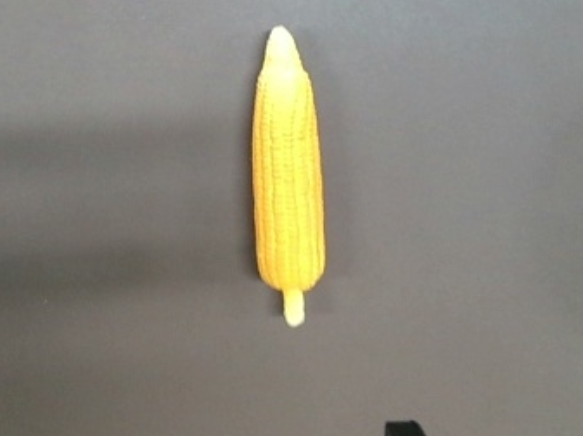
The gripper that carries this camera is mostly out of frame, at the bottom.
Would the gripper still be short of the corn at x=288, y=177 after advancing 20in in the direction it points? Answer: No
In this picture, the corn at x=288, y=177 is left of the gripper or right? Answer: Right
